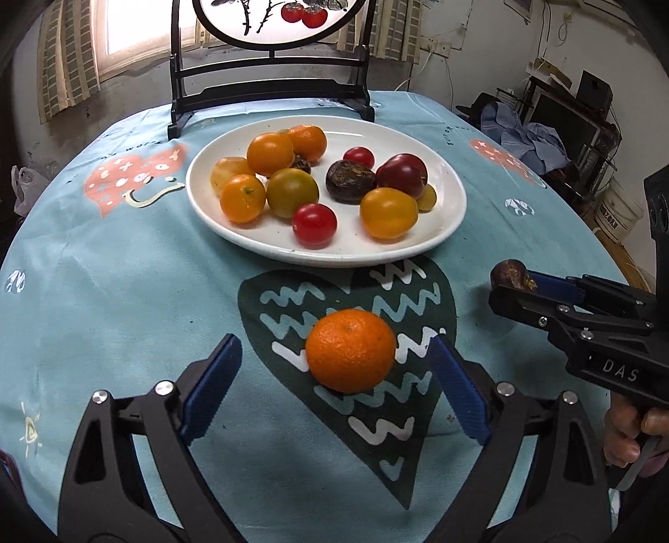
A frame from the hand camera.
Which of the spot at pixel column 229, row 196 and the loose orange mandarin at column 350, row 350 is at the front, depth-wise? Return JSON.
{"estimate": "loose orange mandarin at column 350, row 350"}

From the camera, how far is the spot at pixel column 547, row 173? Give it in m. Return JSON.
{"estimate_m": 0.681}

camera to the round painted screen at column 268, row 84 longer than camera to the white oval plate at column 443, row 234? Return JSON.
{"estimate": true}

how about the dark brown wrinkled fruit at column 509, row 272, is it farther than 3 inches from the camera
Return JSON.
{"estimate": true}

